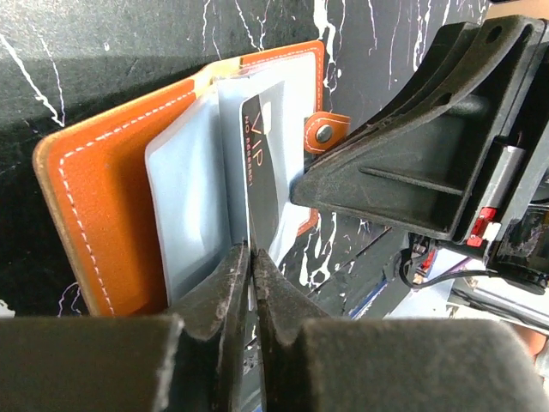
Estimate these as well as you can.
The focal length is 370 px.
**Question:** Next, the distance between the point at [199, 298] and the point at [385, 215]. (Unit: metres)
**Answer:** 0.120 m

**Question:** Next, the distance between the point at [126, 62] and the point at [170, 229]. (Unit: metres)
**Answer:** 0.054 m

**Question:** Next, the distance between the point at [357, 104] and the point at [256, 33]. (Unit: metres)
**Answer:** 0.102 m

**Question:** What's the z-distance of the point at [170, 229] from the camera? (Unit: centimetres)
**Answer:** 10.9 cm

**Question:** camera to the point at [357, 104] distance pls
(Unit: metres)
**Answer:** 0.236 m

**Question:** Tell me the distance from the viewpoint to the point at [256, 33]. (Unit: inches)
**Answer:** 6.0 in

